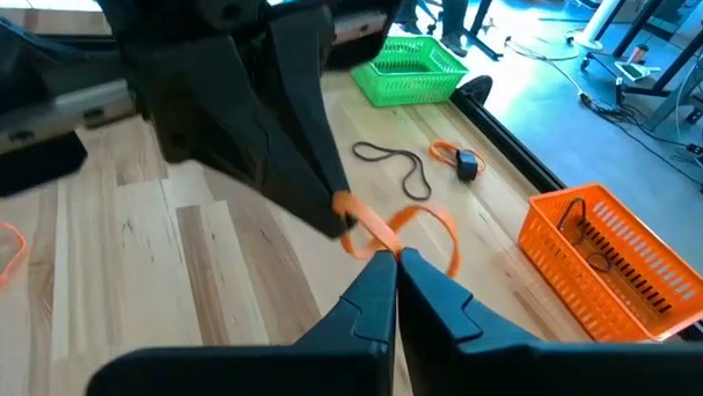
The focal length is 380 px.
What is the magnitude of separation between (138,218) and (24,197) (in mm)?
93

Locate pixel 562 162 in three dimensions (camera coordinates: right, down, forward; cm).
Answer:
(120.0, -20.1, 208.2)

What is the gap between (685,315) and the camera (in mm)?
323

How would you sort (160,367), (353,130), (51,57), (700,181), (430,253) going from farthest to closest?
(700,181) > (353,130) > (430,253) > (51,57) > (160,367)

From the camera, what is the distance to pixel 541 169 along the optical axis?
1.527 ft

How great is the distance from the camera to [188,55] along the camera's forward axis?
117 mm

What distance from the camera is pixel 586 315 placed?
327 millimetres

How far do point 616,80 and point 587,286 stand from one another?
3.331 m

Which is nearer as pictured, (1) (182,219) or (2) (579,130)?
(1) (182,219)

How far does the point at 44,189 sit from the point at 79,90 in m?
0.274

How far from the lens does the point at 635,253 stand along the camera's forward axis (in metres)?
0.369

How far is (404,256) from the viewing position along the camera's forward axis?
0.097 metres

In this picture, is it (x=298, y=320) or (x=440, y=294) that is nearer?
(x=440, y=294)

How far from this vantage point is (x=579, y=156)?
2.158 meters

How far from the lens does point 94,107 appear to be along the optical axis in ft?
0.414

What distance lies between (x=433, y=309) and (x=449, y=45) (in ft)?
10.618

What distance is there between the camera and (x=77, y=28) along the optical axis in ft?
1.658

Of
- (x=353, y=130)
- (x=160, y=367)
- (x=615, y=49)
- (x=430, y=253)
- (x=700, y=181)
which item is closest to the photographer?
(x=160, y=367)

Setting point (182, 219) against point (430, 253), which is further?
point (430, 253)

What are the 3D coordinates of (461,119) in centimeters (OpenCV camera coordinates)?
(16.2, -11.4, 54.4)

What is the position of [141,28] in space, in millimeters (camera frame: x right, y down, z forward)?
(-68, -55, 124)

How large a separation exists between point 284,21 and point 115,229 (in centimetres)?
26.8

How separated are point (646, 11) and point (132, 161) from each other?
3.968 m
